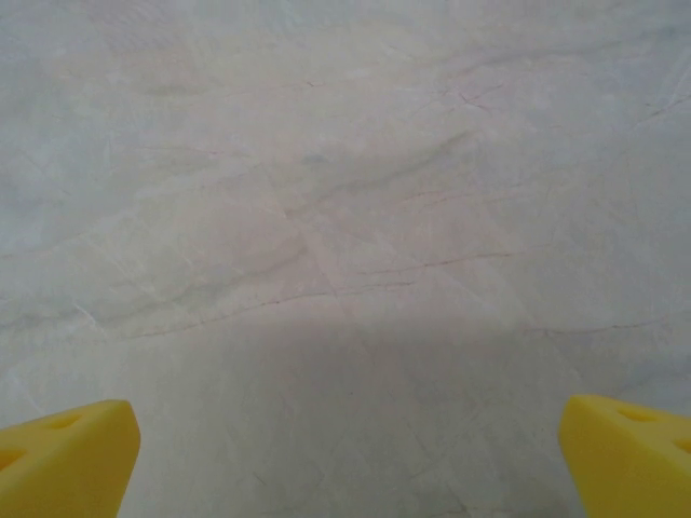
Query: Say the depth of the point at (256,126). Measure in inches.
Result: 8.9 in.
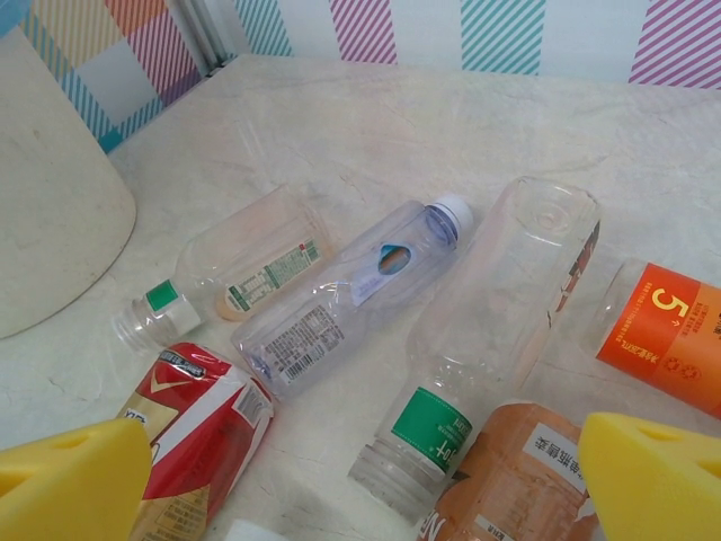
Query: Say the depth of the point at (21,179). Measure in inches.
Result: 13.3 in.
